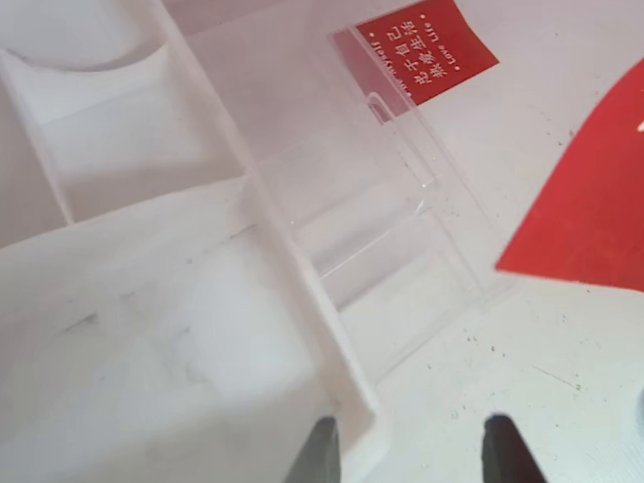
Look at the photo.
1. Does pixel (339, 194) fall at a range of less than 8.1 inches from the camera?
no
2. Which is closer to the camera if you compare pixel (639, 270) and pixel (524, 55)?
pixel (639, 270)
3. Is it pixel (573, 393) or pixel (437, 19) that's closer to the camera?
pixel (573, 393)
4. Pick the nearer of pixel (410, 215) and pixel (241, 217).
pixel (241, 217)
